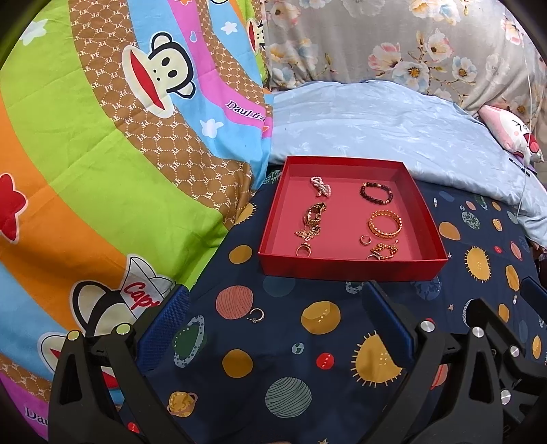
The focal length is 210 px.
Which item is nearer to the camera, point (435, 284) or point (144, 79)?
point (435, 284)

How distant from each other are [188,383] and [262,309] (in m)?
0.133

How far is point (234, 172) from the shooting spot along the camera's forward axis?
1.329ft

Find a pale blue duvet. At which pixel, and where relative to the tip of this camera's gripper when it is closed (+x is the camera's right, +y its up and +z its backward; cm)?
(393, 123), offset (38.3, 34.9, -40.9)

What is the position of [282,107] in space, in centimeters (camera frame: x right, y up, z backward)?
(3.2, 41.4, -68.1)

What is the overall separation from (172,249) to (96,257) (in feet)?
0.339

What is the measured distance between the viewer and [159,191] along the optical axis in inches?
10.42

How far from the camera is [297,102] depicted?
716 mm

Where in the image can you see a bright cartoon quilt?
[103, 171]

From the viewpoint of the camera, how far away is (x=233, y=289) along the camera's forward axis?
0.861 feet

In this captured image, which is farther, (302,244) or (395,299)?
(302,244)

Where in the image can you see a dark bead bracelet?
(376, 192)

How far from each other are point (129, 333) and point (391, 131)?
0.658 meters

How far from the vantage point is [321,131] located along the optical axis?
1.636ft

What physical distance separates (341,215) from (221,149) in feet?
0.900

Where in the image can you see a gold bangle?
[385,223]

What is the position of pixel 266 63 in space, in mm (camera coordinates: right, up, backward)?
(-34, 737, -779)

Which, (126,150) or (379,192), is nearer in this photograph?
(126,150)

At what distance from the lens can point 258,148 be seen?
0.430m

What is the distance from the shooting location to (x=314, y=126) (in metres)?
0.518

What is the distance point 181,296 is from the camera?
99 millimetres

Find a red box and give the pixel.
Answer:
[352,270]
